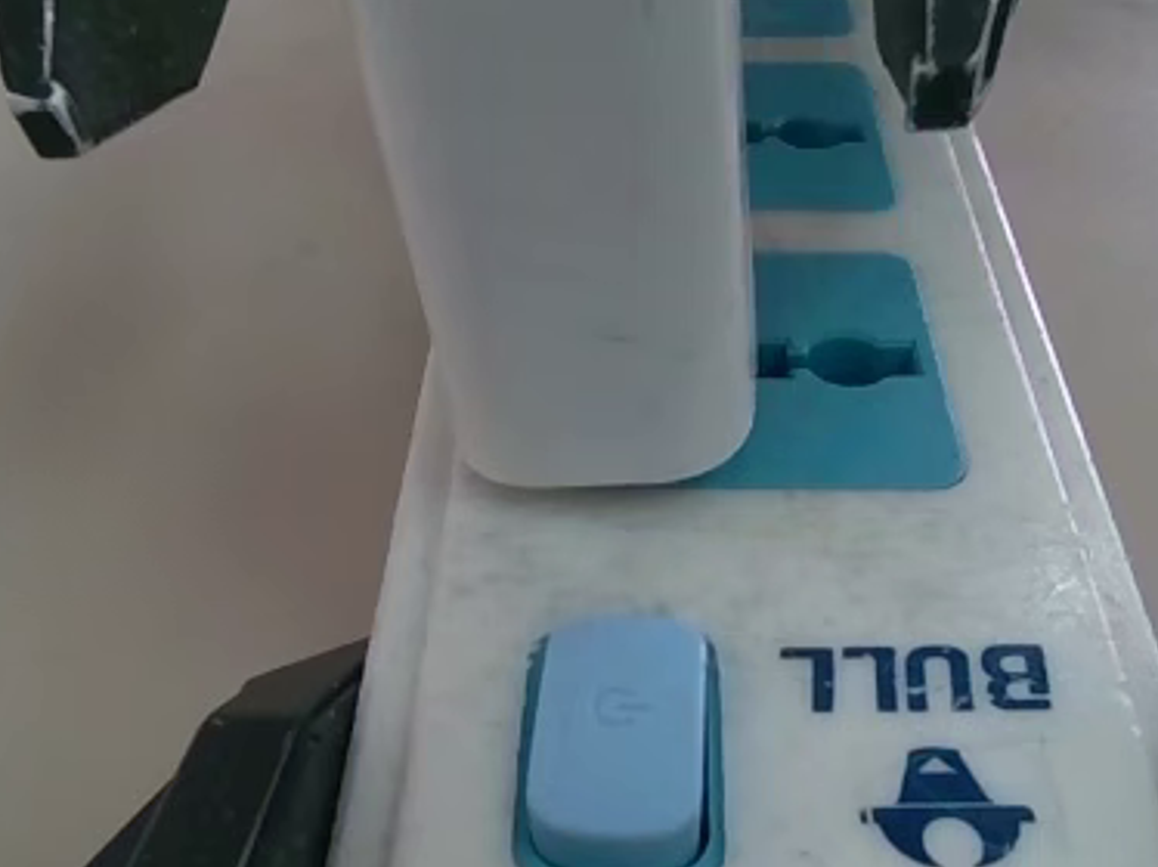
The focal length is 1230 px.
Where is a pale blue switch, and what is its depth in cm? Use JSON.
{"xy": [614, 784], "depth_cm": 7.5}
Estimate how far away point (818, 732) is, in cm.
8.0
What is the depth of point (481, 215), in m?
0.079
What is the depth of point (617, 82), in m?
0.073
